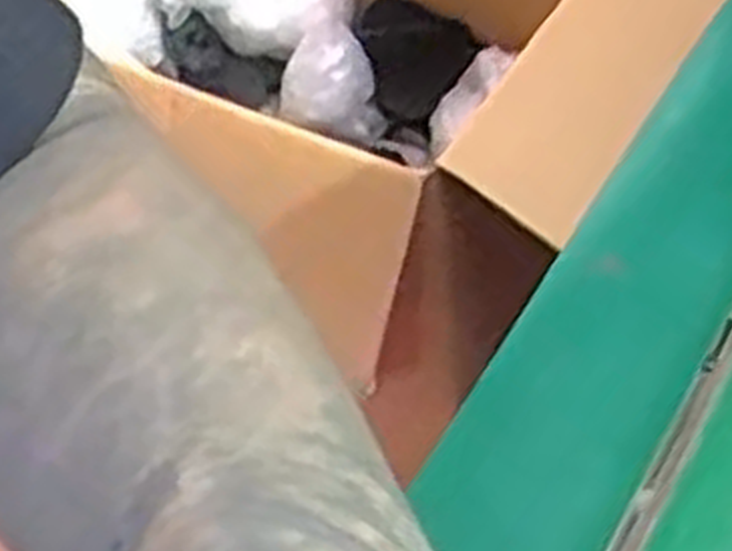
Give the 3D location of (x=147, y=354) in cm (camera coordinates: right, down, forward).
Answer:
(-4.1, 1.6, 25.1)

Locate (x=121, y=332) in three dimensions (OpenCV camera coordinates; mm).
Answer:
(-46, 12, 256)

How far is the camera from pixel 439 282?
0.558 m

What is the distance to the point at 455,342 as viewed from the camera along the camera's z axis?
56.2 centimetres

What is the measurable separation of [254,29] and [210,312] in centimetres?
83.3

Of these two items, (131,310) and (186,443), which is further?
(131,310)

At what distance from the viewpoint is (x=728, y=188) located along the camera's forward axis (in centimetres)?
35.8

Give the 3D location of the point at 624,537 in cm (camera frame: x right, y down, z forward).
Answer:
(6.3, 6.5, 30.6)

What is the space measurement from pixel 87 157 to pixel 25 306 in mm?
45

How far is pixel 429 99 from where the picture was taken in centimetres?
98.1

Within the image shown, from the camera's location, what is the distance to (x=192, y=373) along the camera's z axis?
24.5cm

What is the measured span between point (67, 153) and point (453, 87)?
2.272 feet

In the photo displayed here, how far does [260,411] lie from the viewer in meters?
0.239

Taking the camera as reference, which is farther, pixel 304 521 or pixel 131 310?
pixel 131 310

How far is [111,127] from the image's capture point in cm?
30.8

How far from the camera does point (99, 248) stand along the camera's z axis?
276 millimetres

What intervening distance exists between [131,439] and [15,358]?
39mm

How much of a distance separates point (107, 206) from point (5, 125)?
29mm

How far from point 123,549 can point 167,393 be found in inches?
1.29

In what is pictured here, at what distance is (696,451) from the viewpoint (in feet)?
1.042
